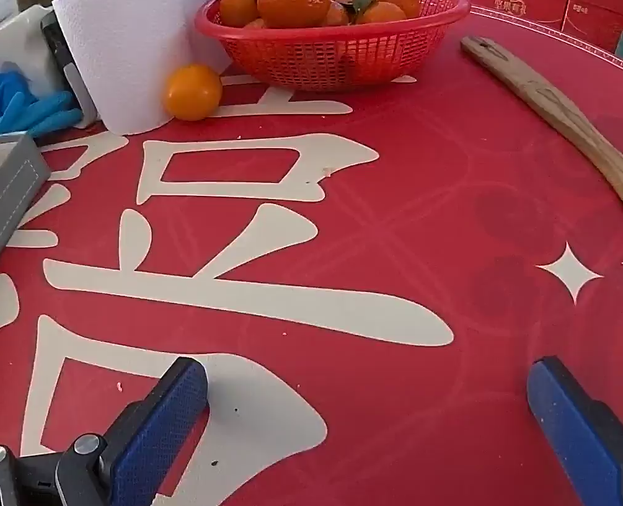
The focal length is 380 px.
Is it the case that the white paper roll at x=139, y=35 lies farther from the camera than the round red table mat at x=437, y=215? Yes.
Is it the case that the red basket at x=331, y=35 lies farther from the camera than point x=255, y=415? Yes.
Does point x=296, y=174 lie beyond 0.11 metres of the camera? Yes.
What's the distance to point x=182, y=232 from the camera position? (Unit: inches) Point x=182, y=232 sits about 6.2 inches away.
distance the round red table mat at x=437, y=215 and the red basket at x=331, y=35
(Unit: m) About 0.094 metres, straight-line.
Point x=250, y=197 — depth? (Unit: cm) Estimated at 16.3 centimetres.
